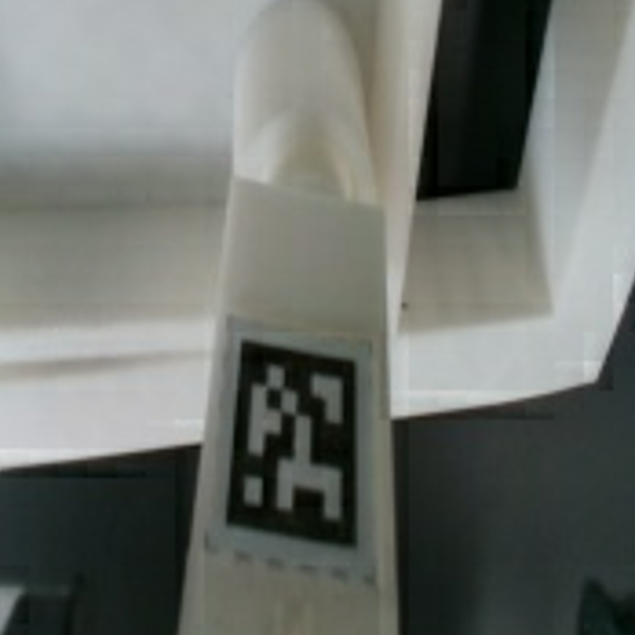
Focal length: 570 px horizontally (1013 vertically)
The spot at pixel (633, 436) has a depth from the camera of 23.7 cm.
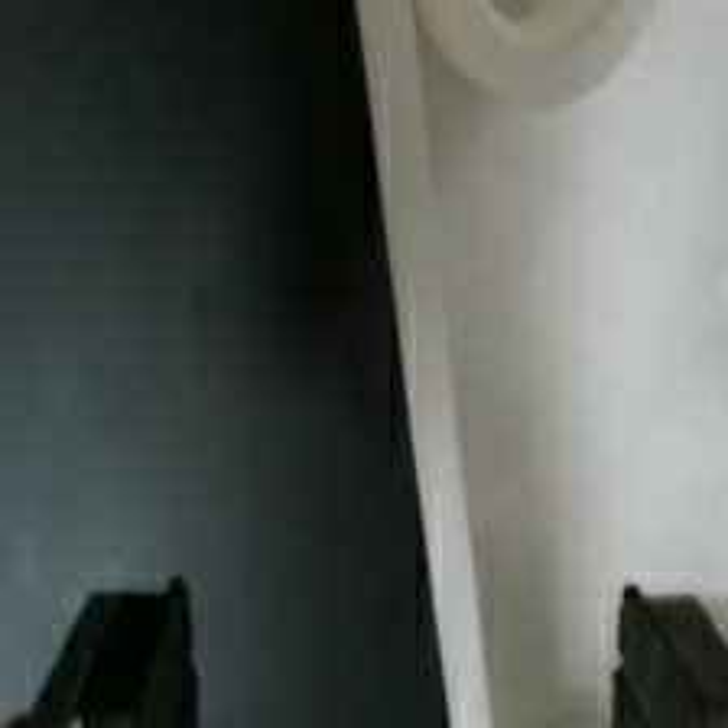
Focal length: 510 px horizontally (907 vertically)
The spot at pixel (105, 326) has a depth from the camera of 10.4 cm.
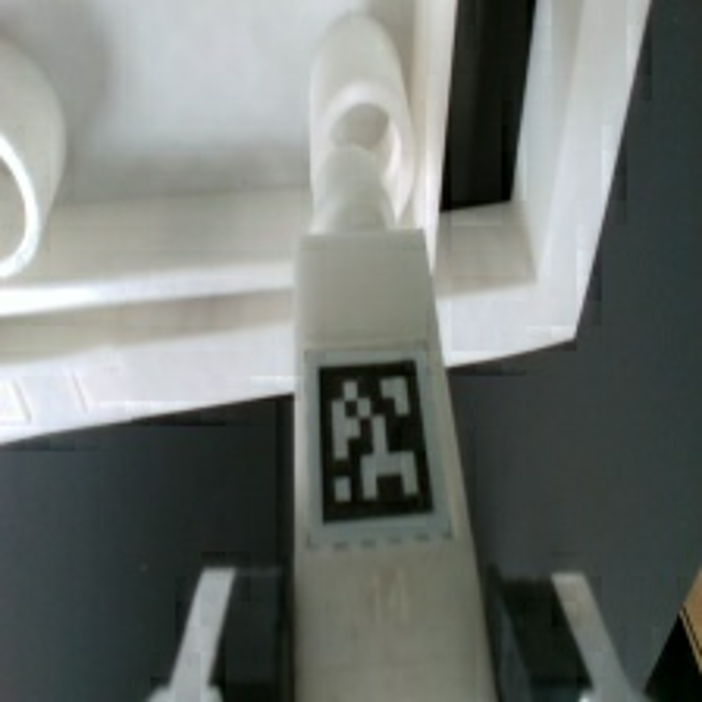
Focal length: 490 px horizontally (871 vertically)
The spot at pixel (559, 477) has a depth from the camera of 28.0 cm.
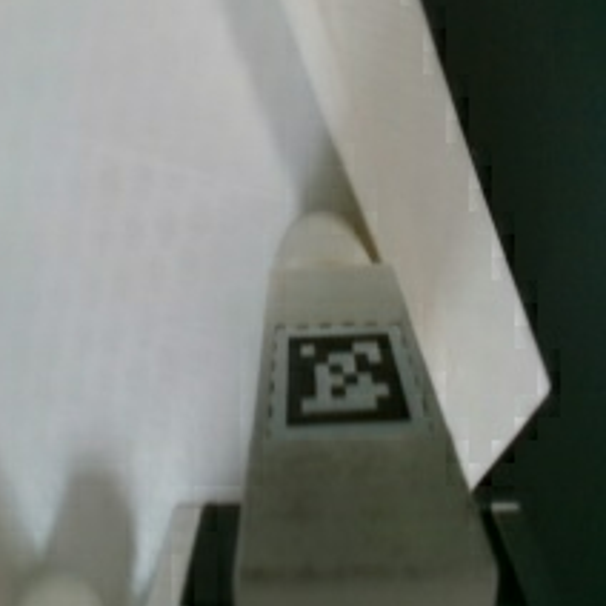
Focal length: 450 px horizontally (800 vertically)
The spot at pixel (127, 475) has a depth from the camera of 15.3 cm.
